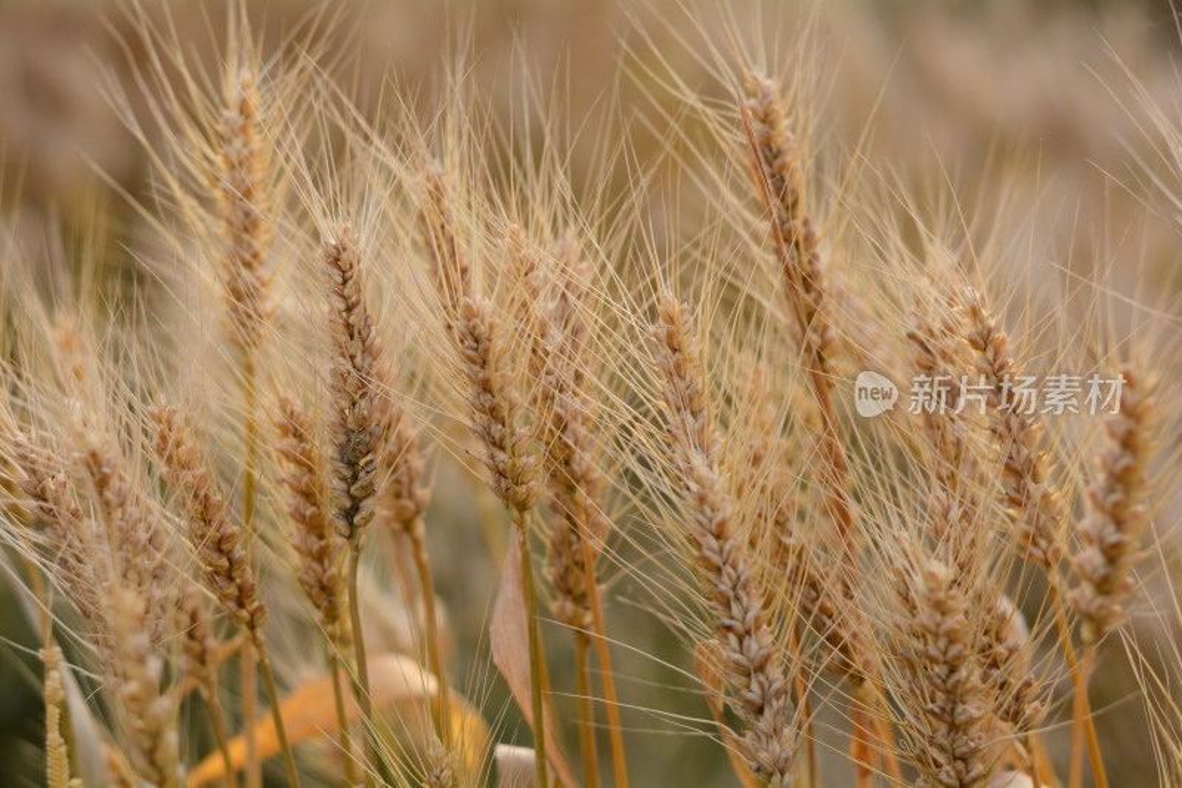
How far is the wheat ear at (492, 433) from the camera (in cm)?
100.3
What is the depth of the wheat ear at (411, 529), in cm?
104.9
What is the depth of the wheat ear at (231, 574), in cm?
100.1
